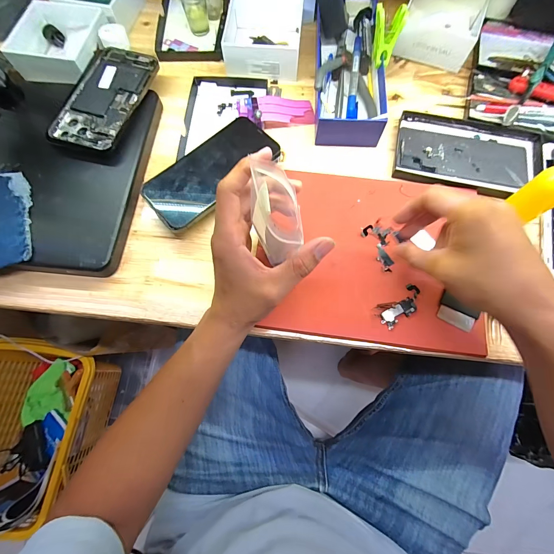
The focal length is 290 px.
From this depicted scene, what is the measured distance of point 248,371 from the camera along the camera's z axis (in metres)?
0.422

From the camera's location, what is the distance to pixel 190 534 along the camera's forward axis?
0.334m

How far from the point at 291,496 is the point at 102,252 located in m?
0.353

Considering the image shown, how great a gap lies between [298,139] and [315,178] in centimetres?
7.5

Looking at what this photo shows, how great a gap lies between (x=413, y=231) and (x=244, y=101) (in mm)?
275

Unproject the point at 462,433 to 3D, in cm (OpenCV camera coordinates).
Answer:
(24.9, 21.1, 39.1)

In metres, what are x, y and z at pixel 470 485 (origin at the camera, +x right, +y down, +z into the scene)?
(0.245, 0.264, 0.369)

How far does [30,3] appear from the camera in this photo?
390 mm

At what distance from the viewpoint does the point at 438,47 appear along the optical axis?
39.1 cm

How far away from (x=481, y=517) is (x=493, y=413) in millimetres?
126

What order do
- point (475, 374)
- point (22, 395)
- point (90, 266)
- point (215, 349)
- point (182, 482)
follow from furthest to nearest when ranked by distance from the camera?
point (22, 395)
point (475, 374)
point (182, 482)
point (90, 266)
point (215, 349)

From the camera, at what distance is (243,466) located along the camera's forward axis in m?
0.388

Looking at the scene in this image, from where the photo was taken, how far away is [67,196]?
0.334 m

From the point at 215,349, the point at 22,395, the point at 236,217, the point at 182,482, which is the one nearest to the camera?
the point at 236,217

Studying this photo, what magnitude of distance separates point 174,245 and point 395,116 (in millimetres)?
335

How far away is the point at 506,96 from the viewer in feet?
1.256

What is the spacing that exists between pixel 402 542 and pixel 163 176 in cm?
52.4

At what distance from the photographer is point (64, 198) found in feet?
1.092

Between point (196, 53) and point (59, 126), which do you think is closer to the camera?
point (59, 126)

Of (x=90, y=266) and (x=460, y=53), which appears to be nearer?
(x=90, y=266)

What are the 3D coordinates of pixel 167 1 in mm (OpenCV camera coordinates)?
(-165, -418, 441)

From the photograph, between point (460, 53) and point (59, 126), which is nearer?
point (59, 126)

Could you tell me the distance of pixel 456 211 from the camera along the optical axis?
0.744 ft
